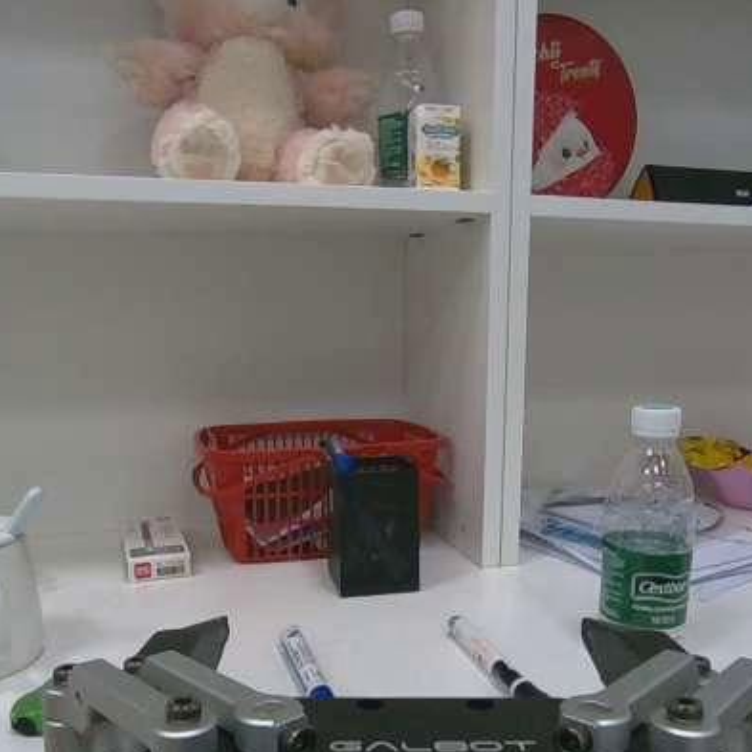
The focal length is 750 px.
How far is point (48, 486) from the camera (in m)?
0.815
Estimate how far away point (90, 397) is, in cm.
81.1
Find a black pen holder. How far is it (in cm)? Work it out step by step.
Position in the image: (376, 530)
Opposite edges: (331, 527), (418, 527)
Apparent size = 418 - 331 = 87 px
Real size ~ 7.4 cm
Distance from the camera = focal length * real size / apparent size = 750 * 7.4 / 87 = 63.8 cm
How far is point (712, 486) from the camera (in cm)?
94.7
